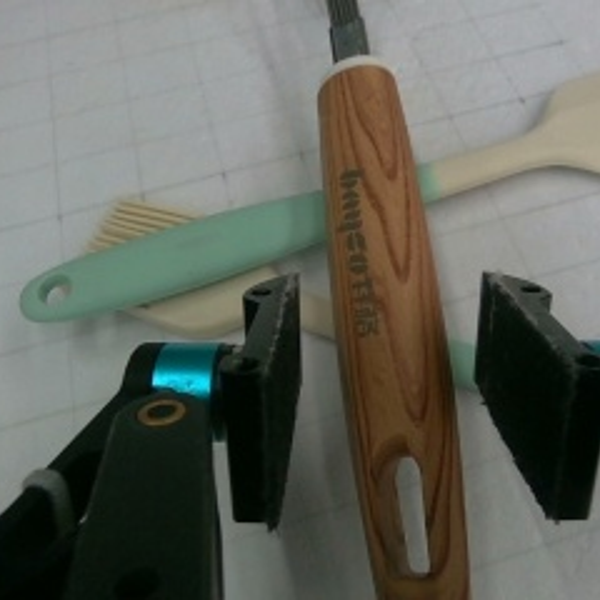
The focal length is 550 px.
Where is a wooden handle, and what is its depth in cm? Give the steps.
Location: (383, 283)
Edge pixels: (338, 341), (442, 326)
Apparent size = √((442 - 338)² + (341 - 326)²) = 105 px
Physical size ≈ 2.0 cm
Depth = focal length · physical size / apparent size = 550 · 2.0 / 105 = 10.5 cm
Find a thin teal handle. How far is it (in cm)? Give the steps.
Location: (203, 251)
Edge pixels: (164, 230), (184, 292)
Apparent size = √((184 - 164)² + (292 - 230)²) = 65 px
Physical size ≈ 1.6 cm
Depth = focal length · physical size / apparent size = 550 · 1.6 / 65 = 13.5 cm
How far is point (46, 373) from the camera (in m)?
0.135
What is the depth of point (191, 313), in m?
0.132
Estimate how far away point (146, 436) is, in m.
0.065
